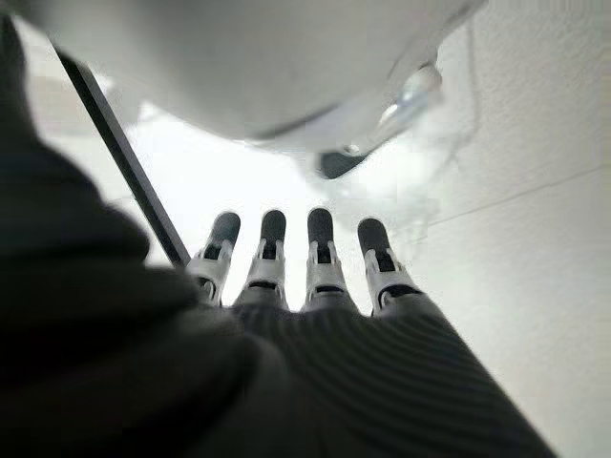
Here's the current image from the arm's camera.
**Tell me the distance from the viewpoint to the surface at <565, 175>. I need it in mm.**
487 mm.

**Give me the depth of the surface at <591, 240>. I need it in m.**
0.507 m.

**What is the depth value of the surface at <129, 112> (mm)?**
626 mm.

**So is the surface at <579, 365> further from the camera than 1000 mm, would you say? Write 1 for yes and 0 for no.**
0

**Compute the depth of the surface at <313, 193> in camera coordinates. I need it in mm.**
610 mm.

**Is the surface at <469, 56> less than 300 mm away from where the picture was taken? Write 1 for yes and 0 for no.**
0

